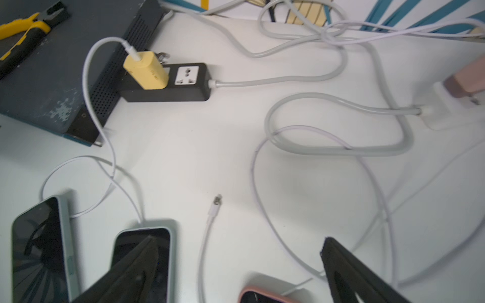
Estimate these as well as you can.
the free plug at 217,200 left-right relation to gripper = Left.
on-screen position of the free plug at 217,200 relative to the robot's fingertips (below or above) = Above.
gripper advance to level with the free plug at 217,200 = 0.11 m.
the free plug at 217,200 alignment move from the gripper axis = Left: 0.03 m and down: 0.07 m.
